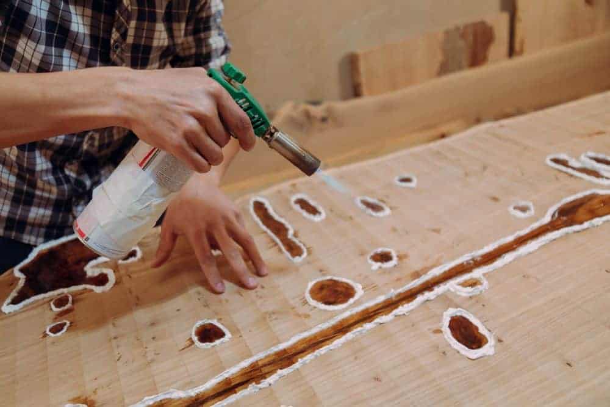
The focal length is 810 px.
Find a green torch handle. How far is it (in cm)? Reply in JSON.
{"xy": [241, 96], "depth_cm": 95.2}
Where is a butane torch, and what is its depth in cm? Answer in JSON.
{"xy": [165, 179], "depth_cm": 95.8}
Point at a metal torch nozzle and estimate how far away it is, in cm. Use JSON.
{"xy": [291, 151], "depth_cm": 98.8}
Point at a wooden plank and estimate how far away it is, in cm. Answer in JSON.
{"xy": [430, 55], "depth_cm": 187.2}
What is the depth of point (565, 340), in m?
0.960
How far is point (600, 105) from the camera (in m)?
1.481
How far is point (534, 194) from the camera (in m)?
1.237
